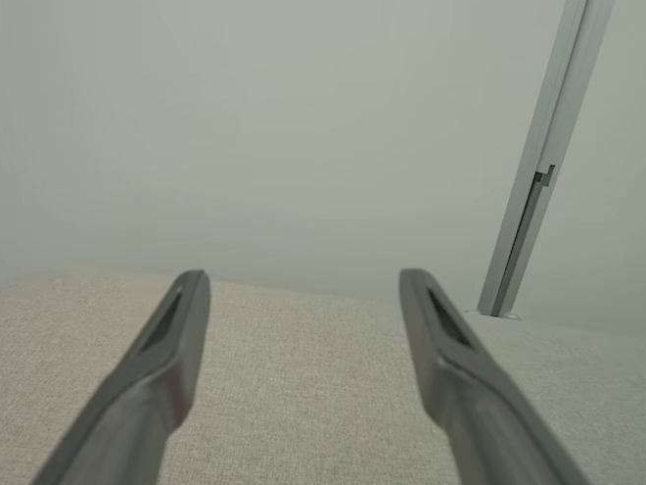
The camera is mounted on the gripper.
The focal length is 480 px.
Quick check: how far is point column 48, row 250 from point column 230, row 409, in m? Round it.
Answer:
~0.60 m
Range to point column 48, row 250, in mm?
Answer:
~778 mm
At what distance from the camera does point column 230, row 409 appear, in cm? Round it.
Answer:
~33 cm
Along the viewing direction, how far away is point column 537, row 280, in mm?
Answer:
~832 mm
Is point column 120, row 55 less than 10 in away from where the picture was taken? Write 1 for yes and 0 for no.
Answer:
0
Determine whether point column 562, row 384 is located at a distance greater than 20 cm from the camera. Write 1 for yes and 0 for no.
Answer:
1
